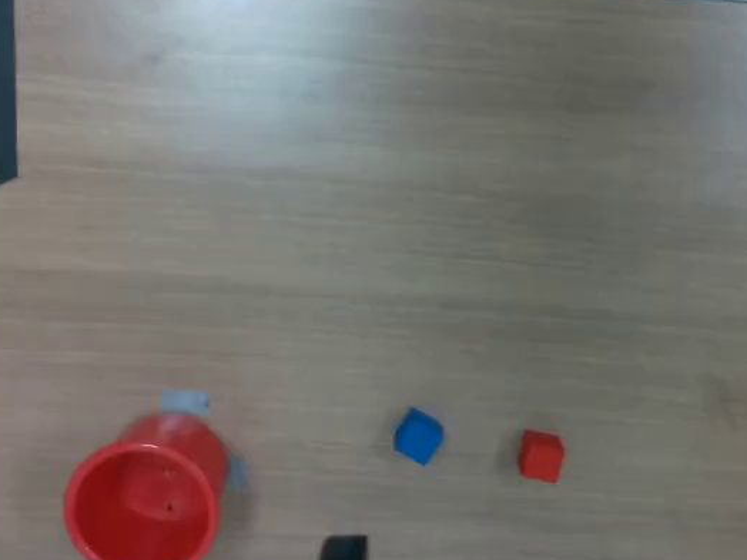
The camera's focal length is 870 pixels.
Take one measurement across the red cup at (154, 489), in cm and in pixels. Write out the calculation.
Actual span ~ 9.2 cm
Opposite edges: (116, 440), (204, 554)
Span in the image = sqrt((204 - 116)**2 + (554 - 440)**2) = 144 px
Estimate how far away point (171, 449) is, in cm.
54.4
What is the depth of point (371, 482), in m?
0.630
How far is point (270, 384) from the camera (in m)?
0.612
